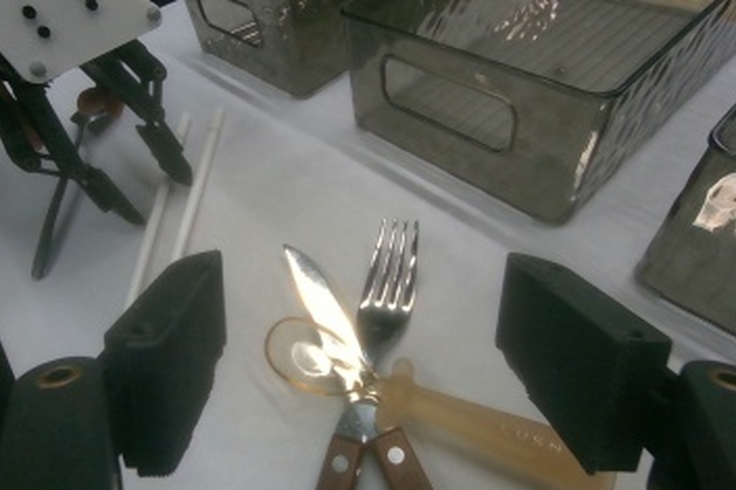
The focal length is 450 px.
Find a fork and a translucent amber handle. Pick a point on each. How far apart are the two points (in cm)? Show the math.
Fork: at (390, 286), depth ≈ 21.8 cm
Translucent amber handle: at (518, 443), depth ≈ 15.4 cm
Difference across the image ≈ 5.9 cm
Depth difference = 21.8 - 15.4 = 6.4 cm
Distance = √(difference across the image² + depth difference²) = √(5.9² + 6.4²) = 8.7 cm
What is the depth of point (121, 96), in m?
0.25
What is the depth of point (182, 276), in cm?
8.6
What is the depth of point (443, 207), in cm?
25.0
